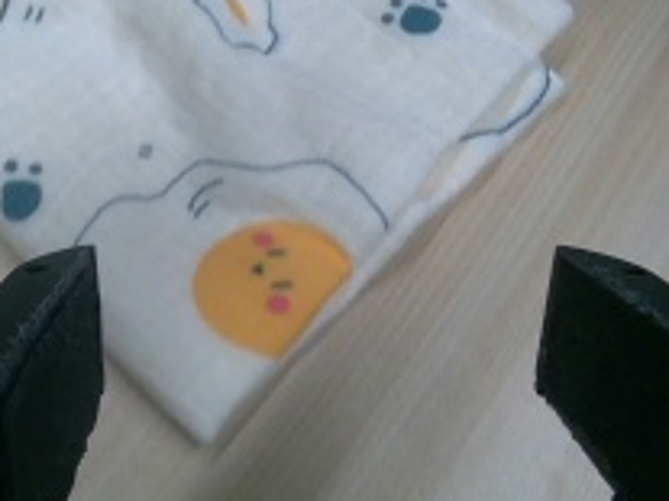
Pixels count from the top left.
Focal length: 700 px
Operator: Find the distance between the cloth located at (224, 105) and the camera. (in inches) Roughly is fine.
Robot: about 7 in
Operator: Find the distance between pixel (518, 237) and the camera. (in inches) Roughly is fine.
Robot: about 7 in
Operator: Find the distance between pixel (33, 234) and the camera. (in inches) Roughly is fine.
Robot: about 6 in
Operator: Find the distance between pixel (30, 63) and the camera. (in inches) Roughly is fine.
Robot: about 7 in
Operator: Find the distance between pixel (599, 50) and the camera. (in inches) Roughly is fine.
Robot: about 9 in
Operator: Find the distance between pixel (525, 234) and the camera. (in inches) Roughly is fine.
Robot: about 7 in
